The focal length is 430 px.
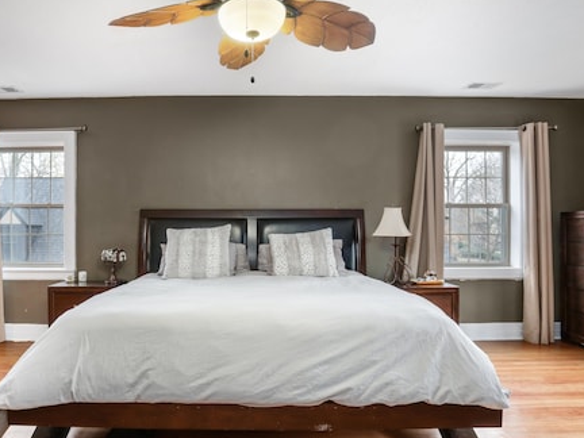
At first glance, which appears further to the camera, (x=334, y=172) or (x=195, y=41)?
(x=334, y=172)

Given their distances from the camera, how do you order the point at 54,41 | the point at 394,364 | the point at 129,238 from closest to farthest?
the point at 394,364 < the point at 54,41 < the point at 129,238

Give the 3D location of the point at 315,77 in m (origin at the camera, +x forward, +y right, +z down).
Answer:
(3.86, 0.19, -1.23)

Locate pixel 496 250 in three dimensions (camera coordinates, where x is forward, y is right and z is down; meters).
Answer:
(4.80, 2.15, 0.34)

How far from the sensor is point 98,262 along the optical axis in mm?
4218

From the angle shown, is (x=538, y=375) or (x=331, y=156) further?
(x=331, y=156)

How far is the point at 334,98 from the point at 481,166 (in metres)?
1.75

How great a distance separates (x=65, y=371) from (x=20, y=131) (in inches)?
129

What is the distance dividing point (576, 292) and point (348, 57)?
3.11m

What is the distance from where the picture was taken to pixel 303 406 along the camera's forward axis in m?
1.96

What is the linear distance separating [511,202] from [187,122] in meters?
3.46

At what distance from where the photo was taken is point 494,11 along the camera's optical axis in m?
2.77

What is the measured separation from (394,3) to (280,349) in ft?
6.74

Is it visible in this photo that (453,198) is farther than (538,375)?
Yes

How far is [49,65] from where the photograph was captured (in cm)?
337

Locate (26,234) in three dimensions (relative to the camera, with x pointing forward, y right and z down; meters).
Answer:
(4.35, -2.81, 0.16)

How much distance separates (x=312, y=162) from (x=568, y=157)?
8.53 ft

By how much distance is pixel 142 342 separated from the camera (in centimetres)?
193

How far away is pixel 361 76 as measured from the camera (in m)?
3.88

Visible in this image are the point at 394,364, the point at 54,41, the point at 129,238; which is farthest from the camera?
the point at 129,238

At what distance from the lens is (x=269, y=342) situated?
1.98 m

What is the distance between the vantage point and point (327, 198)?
4.40 m

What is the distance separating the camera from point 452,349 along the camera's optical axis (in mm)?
2057
